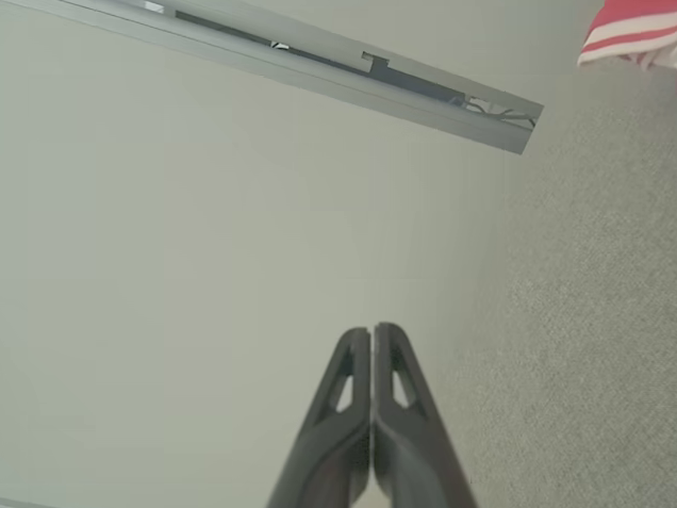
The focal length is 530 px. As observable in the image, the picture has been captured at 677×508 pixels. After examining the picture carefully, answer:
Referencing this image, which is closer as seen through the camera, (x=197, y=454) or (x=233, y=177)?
(x=233, y=177)

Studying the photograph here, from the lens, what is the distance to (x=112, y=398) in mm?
950

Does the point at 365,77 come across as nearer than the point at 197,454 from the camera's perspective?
Yes

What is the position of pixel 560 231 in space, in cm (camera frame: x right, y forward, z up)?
(13.2, 30.9, 1.3)

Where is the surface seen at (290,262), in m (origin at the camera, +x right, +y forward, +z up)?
(-0.075, 0.820, -0.014)

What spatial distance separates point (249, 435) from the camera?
3.239ft

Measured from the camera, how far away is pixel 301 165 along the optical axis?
75.1 cm

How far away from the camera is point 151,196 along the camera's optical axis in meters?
0.78

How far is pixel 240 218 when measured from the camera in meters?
0.79

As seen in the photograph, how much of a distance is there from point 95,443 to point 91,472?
3.26 inches

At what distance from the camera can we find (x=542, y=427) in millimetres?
264

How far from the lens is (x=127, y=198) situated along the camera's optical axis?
78.1cm

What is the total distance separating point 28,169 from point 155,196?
17.5 centimetres

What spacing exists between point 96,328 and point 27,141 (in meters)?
0.31

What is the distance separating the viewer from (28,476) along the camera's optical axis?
103.7 cm

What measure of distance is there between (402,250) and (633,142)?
21.53 inches

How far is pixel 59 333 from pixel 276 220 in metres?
0.43

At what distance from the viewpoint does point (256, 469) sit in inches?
40.45

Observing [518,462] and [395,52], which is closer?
[518,462]

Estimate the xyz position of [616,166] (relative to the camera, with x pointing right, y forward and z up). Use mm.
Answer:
(144, 268, 45)

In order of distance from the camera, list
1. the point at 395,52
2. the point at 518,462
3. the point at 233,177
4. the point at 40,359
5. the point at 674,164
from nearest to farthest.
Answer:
the point at 674,164
the point at 518,462
the point at 395,52
the point at 233,177
the point at 40,359

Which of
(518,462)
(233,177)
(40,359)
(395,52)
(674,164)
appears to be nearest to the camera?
(674,164)
